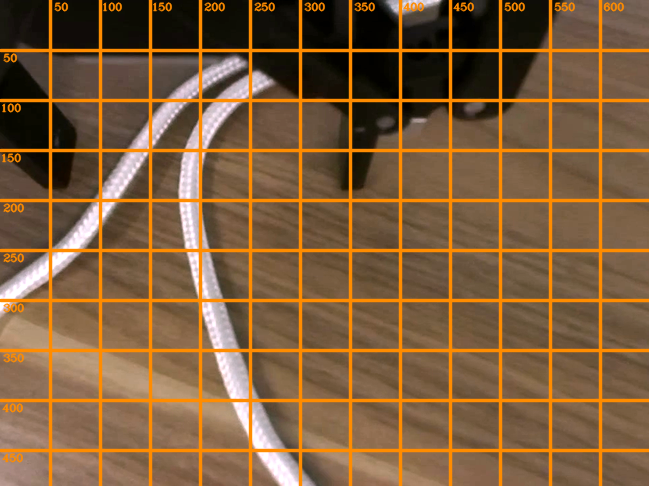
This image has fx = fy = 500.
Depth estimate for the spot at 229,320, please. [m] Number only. 0.139
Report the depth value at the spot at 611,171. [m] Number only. 0.164
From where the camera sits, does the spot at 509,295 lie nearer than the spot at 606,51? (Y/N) Y
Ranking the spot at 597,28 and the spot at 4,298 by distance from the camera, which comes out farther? spot at 597,28
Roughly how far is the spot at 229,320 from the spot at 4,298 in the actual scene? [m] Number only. 0.063
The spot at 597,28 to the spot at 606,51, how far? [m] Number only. 0.010
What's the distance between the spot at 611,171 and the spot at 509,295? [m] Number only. 0.056
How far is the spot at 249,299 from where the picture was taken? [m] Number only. 0.143
